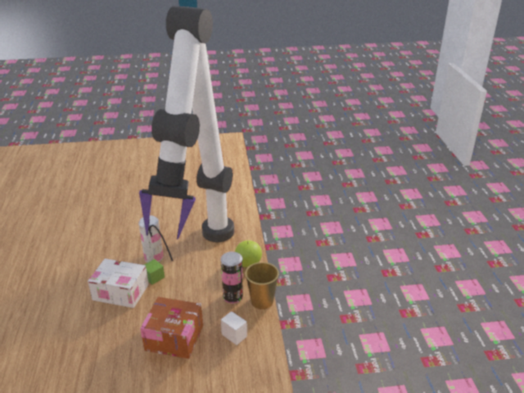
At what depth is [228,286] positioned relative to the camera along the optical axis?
4.489 feet

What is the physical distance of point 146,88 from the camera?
4898 millimetres

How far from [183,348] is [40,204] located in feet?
2.751

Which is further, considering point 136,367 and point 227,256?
point 227,256

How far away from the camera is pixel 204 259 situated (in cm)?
155.1

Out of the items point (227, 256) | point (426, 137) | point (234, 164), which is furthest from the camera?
point (426, 137)

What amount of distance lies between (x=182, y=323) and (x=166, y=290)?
0.714 feet

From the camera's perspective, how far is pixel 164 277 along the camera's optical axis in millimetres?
1483

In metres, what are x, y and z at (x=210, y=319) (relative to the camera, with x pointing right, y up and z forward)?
(-0.129, -0.305, 1.357)

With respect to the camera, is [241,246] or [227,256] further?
[241,246]

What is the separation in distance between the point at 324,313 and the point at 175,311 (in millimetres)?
1419

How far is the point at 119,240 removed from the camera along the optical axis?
1.626m

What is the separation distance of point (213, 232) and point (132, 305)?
0.330 metres

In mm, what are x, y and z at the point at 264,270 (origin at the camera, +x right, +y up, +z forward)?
(5, -189, 1398)

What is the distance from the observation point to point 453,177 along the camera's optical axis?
3.589m

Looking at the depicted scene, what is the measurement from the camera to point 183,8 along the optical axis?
1211mm

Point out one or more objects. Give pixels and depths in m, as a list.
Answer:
- cup [262, 291]: 1.339 m
- box [119, 282]: 1.372 m

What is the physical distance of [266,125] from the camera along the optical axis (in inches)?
167.15
